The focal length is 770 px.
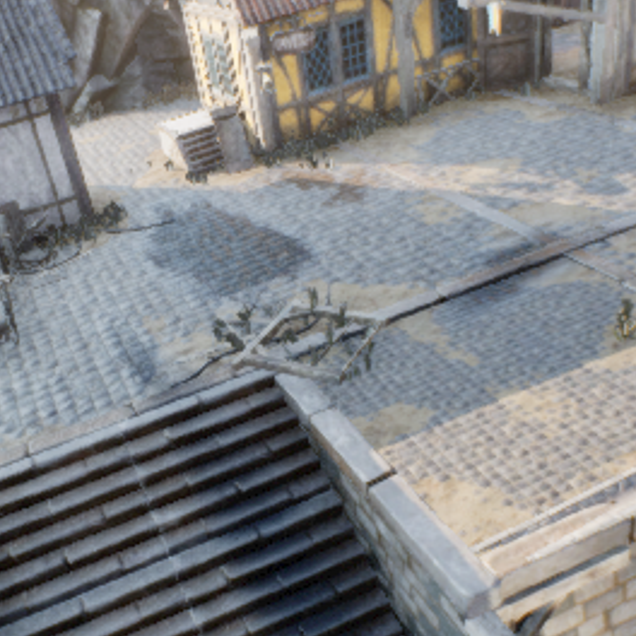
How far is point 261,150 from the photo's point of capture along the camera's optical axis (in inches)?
681

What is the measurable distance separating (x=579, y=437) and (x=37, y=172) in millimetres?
11141

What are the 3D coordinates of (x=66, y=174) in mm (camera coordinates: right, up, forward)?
(-5142, 2910, 15105)

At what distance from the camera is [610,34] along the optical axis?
16.4 metres

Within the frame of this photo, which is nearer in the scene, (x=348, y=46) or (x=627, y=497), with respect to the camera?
(x=627, y=497)

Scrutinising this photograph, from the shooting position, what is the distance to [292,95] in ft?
56.0

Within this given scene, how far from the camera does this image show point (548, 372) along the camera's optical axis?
9707mm

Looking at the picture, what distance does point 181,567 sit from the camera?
895 centimetres

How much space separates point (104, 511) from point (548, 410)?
5283 mm

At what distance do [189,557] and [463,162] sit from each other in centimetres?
973

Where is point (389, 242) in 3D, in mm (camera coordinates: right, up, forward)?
(1073, 1233, 13122)

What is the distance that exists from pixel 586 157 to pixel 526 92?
12.9ft

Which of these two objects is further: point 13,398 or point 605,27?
point 605,27

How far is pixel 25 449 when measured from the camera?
9.36 meters

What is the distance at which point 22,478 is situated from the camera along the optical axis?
29.9 feet

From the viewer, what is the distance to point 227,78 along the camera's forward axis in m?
17.9

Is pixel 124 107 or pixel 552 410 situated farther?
pixel 124 107

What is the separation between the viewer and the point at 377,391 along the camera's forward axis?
384 inches

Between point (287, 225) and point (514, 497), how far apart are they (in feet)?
24.8

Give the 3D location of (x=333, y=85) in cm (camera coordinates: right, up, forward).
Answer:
(22, 510, 1745)

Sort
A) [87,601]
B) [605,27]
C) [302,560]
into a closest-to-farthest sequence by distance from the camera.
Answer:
[87,601] → [302,560] → [605,27]

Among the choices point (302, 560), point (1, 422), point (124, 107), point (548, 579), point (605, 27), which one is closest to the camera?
point (548, 579)

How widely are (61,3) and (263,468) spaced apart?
62.4 feet
